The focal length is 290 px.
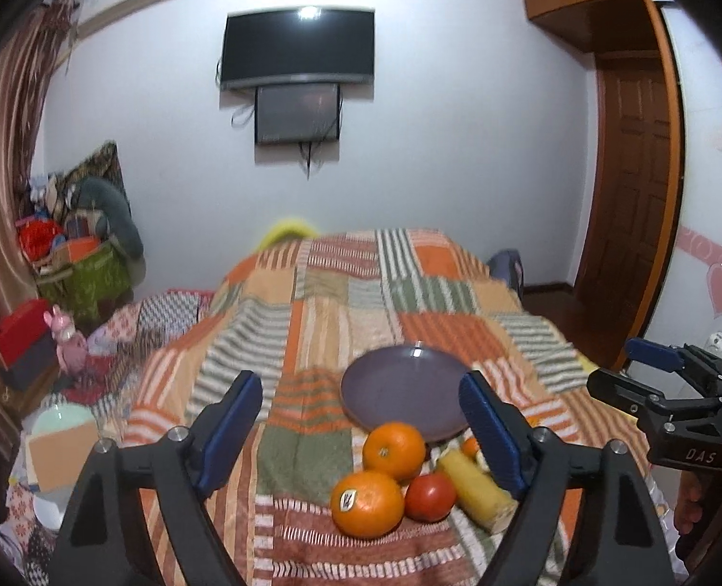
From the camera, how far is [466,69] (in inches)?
46.56

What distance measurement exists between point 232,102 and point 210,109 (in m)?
0.115

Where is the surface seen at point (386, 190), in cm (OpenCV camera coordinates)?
(12.8, -52.5, 143.3)

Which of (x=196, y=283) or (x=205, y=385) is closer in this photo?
(x=205, y=385)

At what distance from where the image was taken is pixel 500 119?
52.74 inches

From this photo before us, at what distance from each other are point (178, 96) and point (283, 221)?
900mm

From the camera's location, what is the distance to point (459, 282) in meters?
0.666

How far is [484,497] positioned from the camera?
0.195 m

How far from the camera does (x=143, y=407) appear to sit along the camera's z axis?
0.281 m

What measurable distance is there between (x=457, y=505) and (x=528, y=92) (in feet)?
6.621

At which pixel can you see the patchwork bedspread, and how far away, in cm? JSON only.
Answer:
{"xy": [313, 322], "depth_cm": 52.7}

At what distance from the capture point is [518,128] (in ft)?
4.520

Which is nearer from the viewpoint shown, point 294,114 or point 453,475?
point 453,475

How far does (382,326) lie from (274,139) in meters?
1.059

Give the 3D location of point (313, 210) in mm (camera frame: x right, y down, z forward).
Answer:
(-239, -410, 1411)

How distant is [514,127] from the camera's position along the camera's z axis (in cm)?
137.1

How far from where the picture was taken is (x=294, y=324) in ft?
1.715
